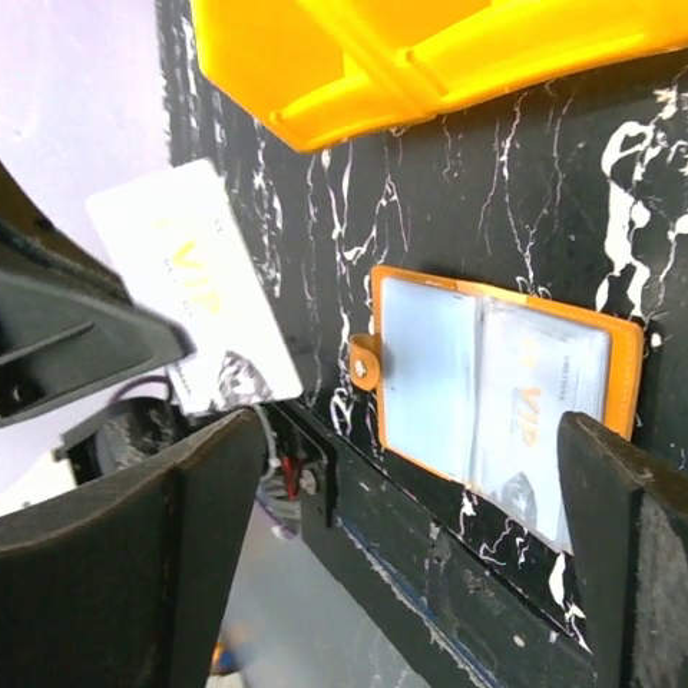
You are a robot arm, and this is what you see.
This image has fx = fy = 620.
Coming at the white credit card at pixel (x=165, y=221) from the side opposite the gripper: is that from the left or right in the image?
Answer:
left
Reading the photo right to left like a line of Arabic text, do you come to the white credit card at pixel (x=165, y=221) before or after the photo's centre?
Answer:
after
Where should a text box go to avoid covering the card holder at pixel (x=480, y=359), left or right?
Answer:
left
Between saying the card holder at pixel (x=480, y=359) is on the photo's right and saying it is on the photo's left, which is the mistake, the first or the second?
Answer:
the second
